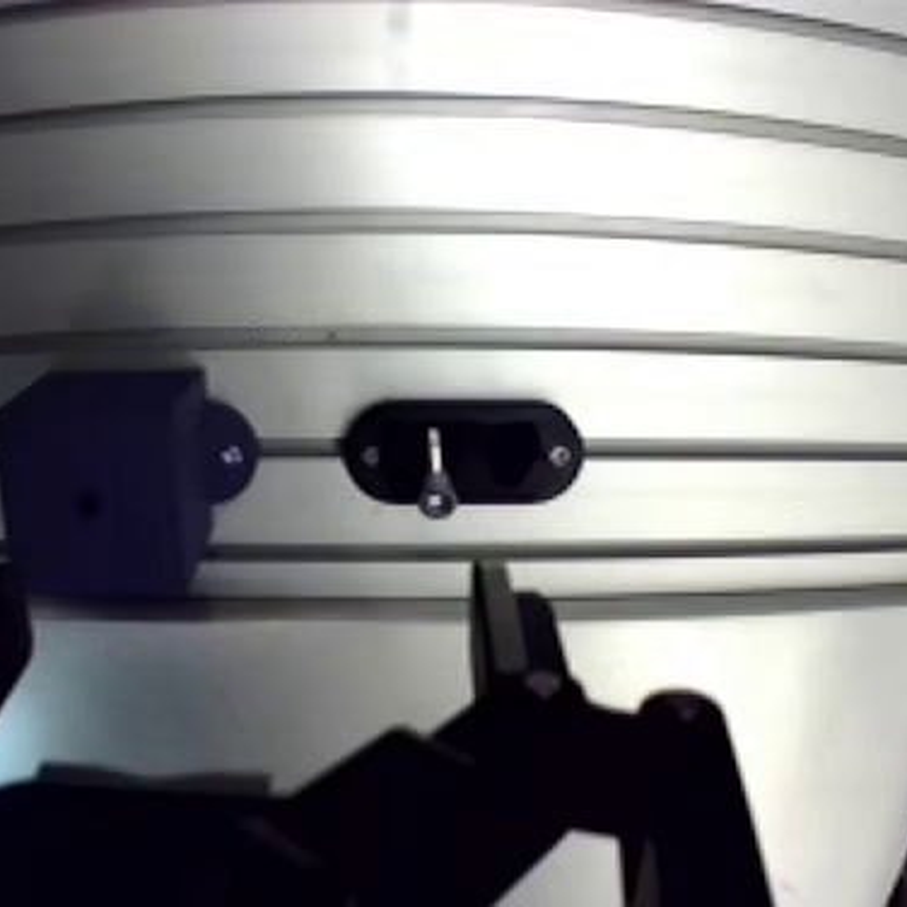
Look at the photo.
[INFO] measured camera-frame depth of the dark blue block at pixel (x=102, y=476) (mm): 336
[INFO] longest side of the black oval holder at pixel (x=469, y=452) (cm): 10.6
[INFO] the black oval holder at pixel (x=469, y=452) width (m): 0.046
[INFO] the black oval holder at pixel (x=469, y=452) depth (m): 0.378
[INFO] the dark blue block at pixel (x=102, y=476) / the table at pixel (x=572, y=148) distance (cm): 23.2
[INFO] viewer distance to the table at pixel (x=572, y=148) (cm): 36.7
